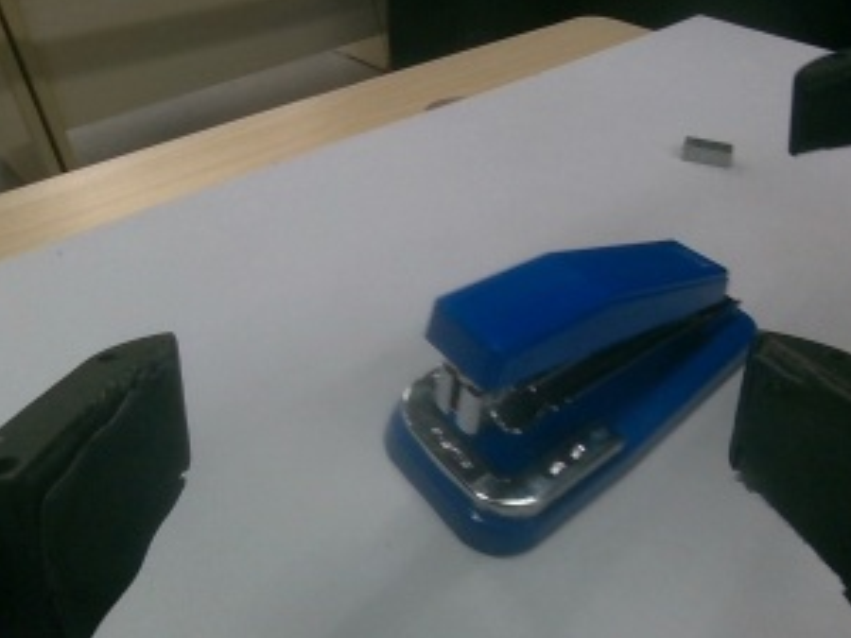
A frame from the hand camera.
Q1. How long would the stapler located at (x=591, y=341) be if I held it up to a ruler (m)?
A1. 0.116 meters

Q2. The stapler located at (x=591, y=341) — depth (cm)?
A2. 15.9 centimeters

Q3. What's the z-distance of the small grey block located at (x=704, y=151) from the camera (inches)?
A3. 12.4 inches

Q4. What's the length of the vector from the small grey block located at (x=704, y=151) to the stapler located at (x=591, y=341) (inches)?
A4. 8.4 inches

